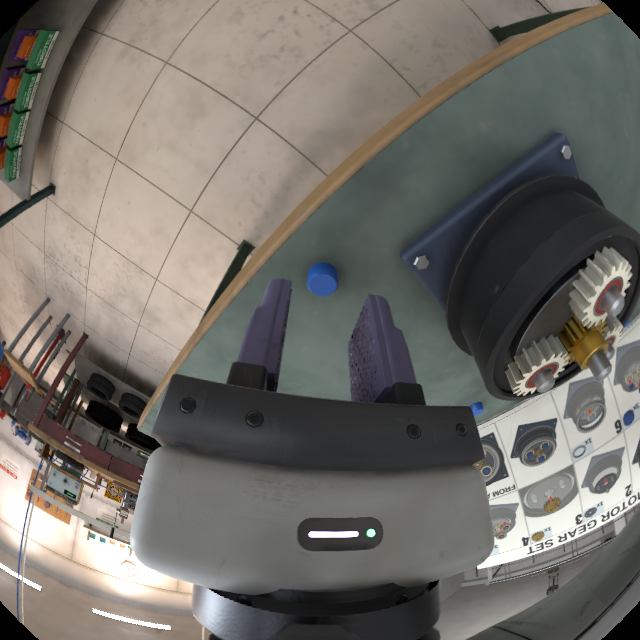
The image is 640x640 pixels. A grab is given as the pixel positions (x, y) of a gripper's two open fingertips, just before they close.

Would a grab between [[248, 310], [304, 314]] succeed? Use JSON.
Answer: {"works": false, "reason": "misses"}

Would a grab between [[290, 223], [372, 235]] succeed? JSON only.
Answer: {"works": false, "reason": "misses"}

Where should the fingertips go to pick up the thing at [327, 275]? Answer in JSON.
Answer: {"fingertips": [[289, 275], [355, 277]]}

